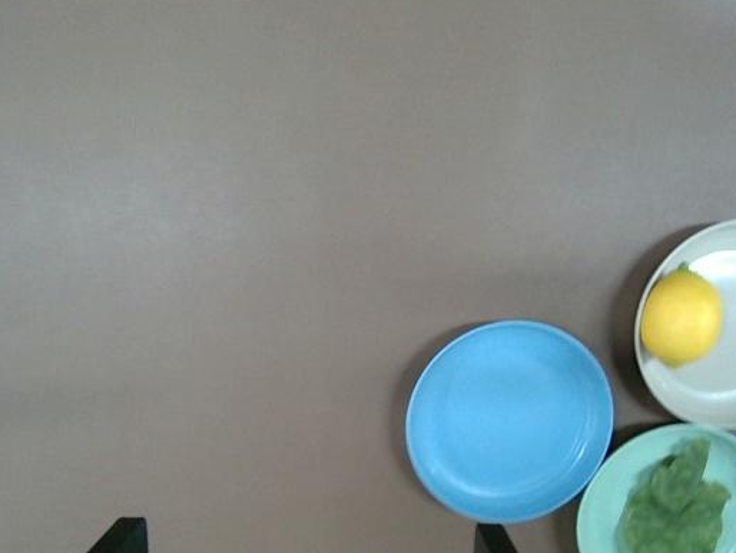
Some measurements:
- If something struck the lemon on its right as seen in the photo, would the lemon move toward the middle or the edge of the frame?
= the middle
- Suppose a toy car drives from the lemon straight to the photo's right side. Does it have to cross the middle of the photo?
= no
